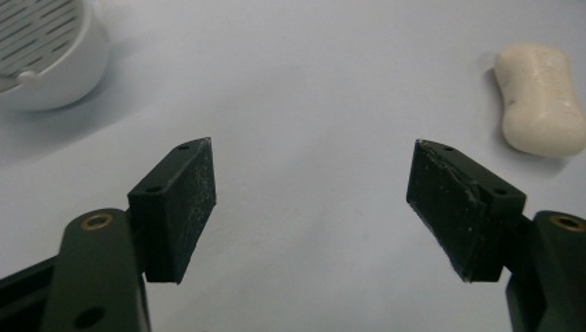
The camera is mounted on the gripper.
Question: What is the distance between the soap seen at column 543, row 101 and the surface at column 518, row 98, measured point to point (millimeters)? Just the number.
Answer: 14

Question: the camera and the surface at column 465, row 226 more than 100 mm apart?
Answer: No

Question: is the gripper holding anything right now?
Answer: No, there's nothing between the jaws.

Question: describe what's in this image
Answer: Two black gripper jaws are open over a plain white surface, with a cream soap-like bar at the upper right and part of a white slotted container at the upper left.

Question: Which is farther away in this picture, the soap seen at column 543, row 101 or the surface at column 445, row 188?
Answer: soap seen at column 543, row 101

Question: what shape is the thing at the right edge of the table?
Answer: Rounded bar, narrower in the middle

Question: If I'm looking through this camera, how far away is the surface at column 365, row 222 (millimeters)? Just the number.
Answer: 185

